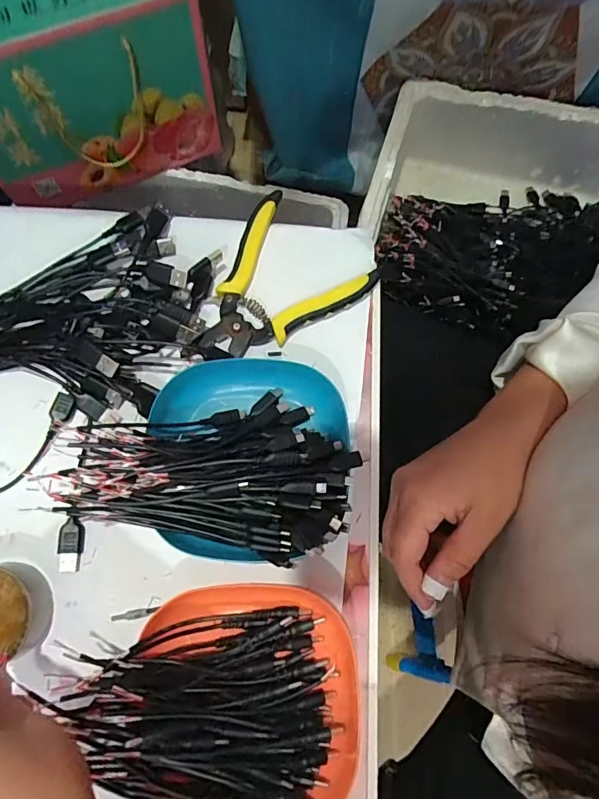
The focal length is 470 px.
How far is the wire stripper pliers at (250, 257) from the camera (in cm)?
37.9
